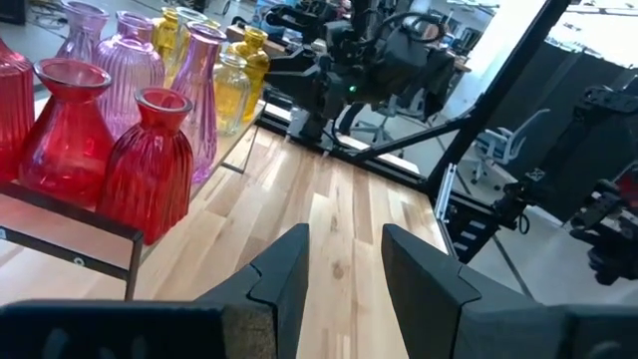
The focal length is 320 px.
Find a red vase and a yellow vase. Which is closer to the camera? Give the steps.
Red vase: pixel (145, 194), depth ≈ 23.5 cm
Yellow vase: pixel (246, 49), depth ≈ 44.1 cm
Compare the depths: 23.5 < 44.1
Answer: red vase
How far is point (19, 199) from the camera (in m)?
0.219
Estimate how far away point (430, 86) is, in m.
2.946
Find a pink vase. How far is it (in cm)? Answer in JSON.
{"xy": [193, 79], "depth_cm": 28.5}
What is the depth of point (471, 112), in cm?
78.3
